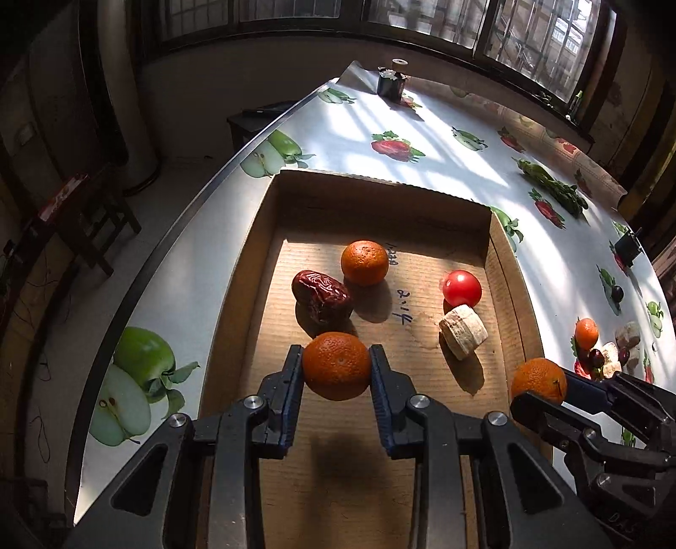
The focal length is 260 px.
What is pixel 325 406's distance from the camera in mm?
143

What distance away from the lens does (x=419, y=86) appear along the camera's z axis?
18.12 inches

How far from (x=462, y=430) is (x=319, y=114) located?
40.7cm

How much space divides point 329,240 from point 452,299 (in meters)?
0.11

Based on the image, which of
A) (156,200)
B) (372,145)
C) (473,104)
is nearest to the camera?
(372,145)

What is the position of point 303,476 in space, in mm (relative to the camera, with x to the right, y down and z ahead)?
(-19, 110, 119)

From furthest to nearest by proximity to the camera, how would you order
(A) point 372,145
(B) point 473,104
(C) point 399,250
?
(B) point 473,104 → (A) point 372,145 → (C) point 399,250

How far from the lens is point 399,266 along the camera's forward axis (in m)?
0.20

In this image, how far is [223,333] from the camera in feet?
0.43

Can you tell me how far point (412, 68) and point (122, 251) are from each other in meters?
1.70

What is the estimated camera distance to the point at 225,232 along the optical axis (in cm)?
19.1

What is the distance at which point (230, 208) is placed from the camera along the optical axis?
199 mm

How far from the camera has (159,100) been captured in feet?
3.40

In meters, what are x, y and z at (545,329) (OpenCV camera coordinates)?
(0.202, 0.043, 0.189)

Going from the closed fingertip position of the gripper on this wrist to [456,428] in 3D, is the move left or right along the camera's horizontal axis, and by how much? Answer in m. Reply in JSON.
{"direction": "right", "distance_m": 0.037}

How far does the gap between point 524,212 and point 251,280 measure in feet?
1.15

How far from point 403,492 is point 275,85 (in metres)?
1.50

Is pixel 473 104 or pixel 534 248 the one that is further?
pixel 473 104

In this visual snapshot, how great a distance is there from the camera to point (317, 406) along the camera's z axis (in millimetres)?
142

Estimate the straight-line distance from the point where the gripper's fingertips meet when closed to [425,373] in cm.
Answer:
6.9

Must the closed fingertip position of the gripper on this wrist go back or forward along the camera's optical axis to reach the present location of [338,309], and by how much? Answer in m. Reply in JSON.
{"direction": "forward", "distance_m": 0.024}

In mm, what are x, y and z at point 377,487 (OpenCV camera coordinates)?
(24, 120, 118)

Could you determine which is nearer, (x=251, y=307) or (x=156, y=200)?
(x=251, y=307)

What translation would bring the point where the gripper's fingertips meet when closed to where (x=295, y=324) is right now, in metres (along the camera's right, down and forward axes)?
(-0.027, -0.008, 0.038)

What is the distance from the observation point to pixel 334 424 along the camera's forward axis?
13.7 cm

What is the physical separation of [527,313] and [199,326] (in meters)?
0.24

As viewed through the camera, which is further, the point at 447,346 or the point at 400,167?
the point at 400,167
